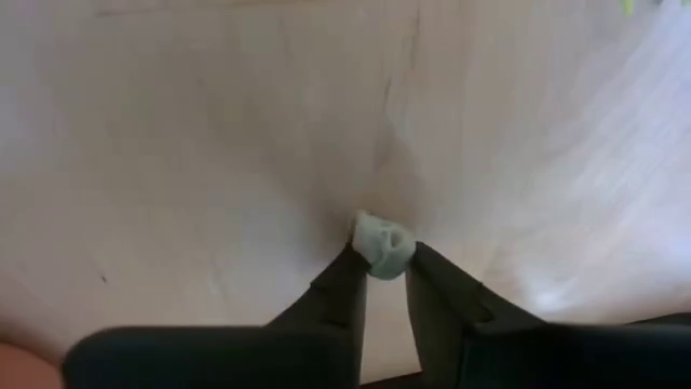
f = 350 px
viewer distance to the pale tan trinket at [383, 243] (centimeters)	9.1
viewer distance to the surface at [305, 163] (centimeters)	7.6
viewer distance to the surface at [585, 213] (centimeters)	11.2
viewer distance to the surface at [174, 101] (centimeters)	6.2
viewer distance to the surface at [664, 175] (centimeters)	10.8
